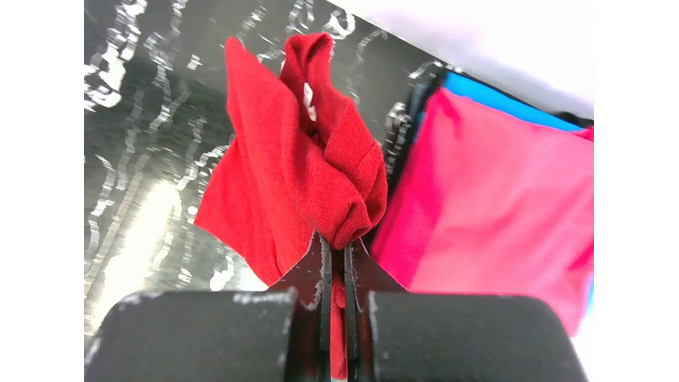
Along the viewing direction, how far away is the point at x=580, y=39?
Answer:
26.5 centimeters
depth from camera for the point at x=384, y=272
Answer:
9.2 centimeters
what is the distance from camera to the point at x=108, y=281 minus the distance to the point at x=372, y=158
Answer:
19.9 centimeters
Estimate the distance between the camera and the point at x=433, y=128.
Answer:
29.2 centimeters
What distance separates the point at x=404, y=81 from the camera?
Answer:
37.4 centimeters
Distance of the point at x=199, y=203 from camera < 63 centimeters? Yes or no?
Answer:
yes
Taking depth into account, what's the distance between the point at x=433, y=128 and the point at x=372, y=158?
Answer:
17.7 centimeters
